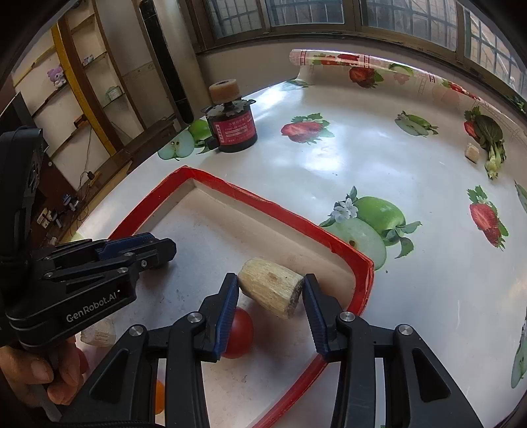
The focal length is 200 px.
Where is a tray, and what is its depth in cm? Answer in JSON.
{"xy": [218, 225], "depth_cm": 17.8}
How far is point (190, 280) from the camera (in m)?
0.15
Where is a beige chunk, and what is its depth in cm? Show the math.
Pixel: (271, 284)
Edges: (260, 304), (280, 265)
Apparent size = √((280 - 260)² + (304 - 265)²) = 44 px
Real size ≈ 2.5 cm
Distance from the camera = focal length · real size / apparent size = 200 · 2.5 / 44 = 11.4 cm
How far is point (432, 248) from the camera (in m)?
0.13
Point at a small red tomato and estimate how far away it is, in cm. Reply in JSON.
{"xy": [242, 330], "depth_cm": 10.3}
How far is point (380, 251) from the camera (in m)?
0.14
